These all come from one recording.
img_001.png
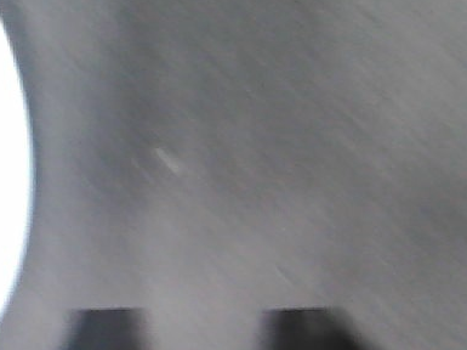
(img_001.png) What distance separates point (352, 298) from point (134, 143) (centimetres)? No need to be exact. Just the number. 7
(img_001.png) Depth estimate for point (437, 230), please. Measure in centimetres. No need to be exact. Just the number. 16
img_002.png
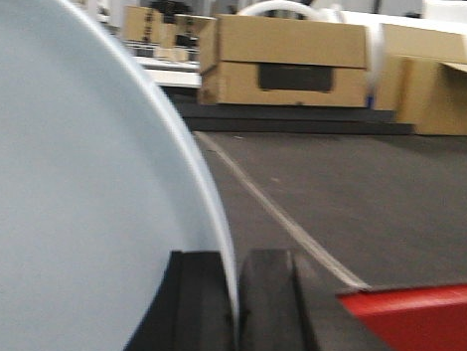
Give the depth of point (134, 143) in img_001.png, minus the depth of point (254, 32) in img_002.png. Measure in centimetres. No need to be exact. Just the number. -133
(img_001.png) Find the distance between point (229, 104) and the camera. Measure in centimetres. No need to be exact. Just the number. 16
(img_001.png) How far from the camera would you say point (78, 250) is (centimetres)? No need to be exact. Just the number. 16
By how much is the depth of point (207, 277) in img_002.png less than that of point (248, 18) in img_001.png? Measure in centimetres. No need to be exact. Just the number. 5
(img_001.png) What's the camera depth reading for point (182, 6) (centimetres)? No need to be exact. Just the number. 15
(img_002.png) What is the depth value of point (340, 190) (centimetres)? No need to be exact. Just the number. 102
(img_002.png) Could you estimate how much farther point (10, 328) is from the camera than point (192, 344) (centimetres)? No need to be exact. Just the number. 7
